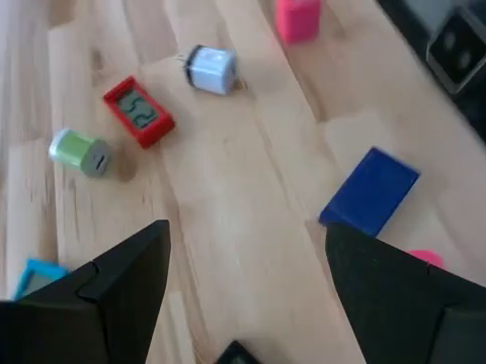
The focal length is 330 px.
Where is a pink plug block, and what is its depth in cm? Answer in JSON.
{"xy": [301, 20], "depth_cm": 27.2}
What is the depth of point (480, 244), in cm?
20.9
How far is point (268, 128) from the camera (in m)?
0.268
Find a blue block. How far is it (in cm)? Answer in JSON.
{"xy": [361, 206], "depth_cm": 21.4}
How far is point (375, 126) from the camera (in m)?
0.253
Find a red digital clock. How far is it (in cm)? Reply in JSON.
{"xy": [146, 119], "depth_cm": 27.7}
